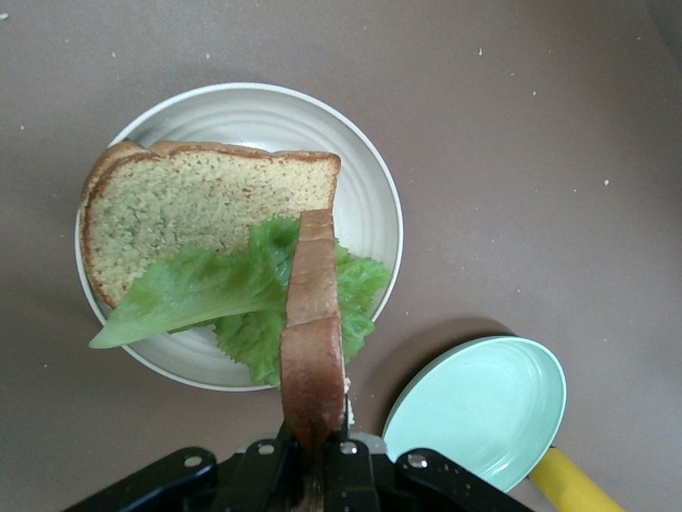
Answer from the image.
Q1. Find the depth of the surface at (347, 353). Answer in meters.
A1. around 0.294 meters

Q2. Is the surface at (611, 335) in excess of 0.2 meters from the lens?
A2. yes

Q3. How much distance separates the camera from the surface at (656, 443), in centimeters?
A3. around 54.0 centimeters

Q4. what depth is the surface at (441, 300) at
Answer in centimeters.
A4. around 34.9 centimeters

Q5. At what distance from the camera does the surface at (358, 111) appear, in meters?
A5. around 0.276 meters

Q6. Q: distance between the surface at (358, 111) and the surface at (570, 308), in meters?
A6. around 0.289 meters

